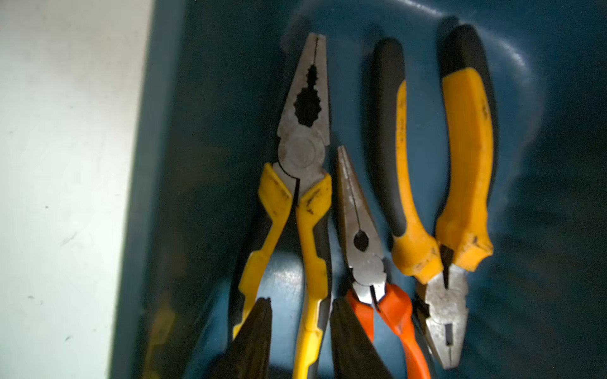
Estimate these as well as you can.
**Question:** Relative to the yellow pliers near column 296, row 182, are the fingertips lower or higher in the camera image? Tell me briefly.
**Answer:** The fingertips are lower in the camera image.

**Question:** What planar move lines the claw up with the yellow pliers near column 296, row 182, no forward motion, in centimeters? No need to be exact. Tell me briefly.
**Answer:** Roughly 0 centimetres to the left and 5 centimetres up.

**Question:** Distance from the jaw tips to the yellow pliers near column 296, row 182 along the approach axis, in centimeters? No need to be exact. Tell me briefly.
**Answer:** About 2 centimetres.

